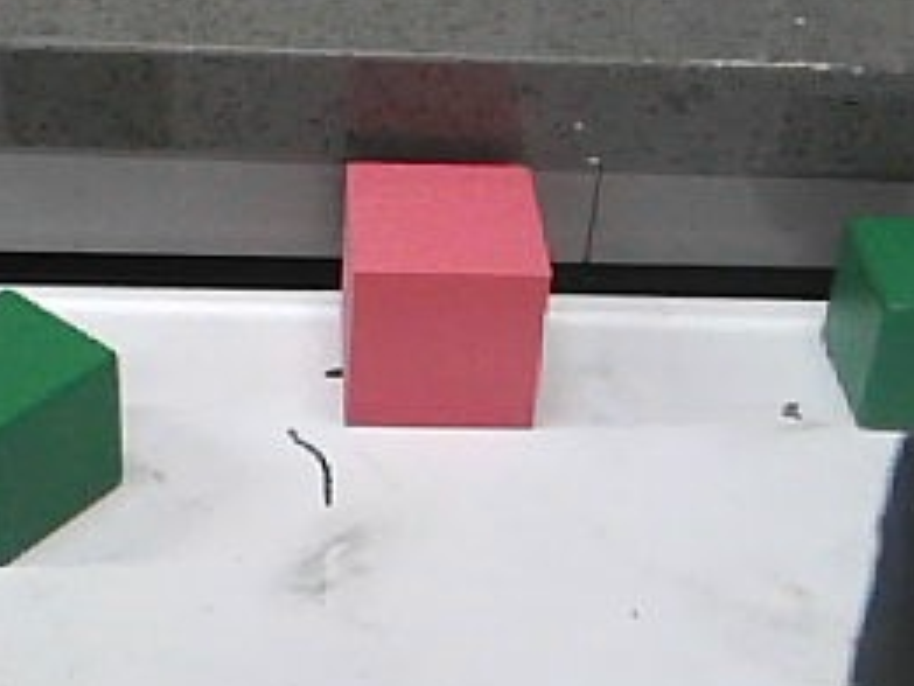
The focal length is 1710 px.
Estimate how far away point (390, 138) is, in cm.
55.9
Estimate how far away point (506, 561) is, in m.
0.484
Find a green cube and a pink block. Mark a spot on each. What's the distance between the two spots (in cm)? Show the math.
Green cube: at (1, 404), depth ≈ 46.0 cm
Pink block: at (446, 264), depth ≈ 50.2 cm
Gap across the image ≈ 12.7 cm
Depth gap = 50.2 − 46.0 = 4.2 cm
Distance = √(gap across the image² + depth gap²) = √(12.7² + 4.2²) = 13.4 cm
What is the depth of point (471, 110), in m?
0.552
